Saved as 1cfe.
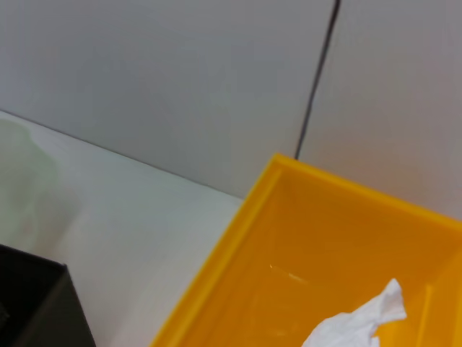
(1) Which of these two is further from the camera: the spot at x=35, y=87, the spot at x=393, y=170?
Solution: The spot at x=35, y=87 is deeper.
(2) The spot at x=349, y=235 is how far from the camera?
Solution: Somewhere near 13.4 inches.
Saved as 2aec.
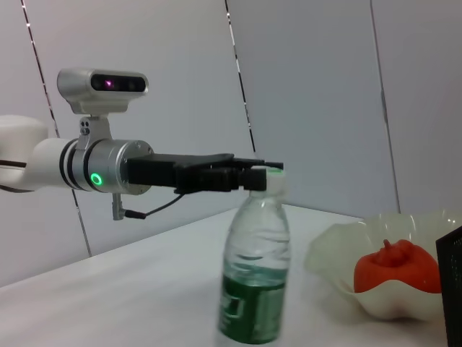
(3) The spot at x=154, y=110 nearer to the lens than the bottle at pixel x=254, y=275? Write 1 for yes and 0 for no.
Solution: 0
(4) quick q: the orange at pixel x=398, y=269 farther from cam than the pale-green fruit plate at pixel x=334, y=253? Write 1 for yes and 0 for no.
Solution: 0
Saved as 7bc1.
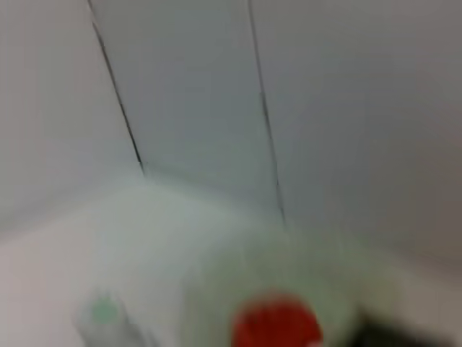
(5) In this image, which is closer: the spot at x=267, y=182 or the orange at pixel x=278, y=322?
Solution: The orange at pixel x=278, y=322 is closer to the camera.
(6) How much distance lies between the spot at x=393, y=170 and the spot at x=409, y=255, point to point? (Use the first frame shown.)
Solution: Estimated: 2.7 inches.
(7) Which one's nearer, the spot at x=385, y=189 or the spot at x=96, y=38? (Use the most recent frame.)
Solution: The spot at x=385, y=189 is closer to the camera.
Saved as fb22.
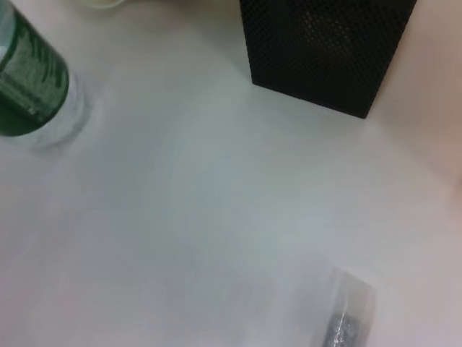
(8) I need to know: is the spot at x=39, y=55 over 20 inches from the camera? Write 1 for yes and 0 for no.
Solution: 0
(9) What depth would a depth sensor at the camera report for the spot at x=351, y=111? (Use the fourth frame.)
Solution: It's roughly 9.9 inches from the lens.
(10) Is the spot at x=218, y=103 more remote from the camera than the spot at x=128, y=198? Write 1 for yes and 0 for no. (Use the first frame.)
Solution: 0
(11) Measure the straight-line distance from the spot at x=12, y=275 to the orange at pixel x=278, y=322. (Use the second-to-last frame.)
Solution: Approximately 19.0 inches.
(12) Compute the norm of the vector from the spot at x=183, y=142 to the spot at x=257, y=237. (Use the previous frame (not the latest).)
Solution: Best guess: 8.5 inches.
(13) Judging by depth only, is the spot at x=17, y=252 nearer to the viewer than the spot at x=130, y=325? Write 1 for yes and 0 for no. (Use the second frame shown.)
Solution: 0
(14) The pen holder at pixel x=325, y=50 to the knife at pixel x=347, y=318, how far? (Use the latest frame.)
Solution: I get 5.3 inches.
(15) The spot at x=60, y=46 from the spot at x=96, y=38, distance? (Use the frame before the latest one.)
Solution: It's about 2.6 inches.
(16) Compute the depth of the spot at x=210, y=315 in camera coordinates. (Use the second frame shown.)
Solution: Approximately 20.7 inches.
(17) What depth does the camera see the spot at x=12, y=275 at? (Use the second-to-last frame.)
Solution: That's 27.3 inches.
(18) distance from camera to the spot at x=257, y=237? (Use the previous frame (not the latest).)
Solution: It's about 26.1 inches away.
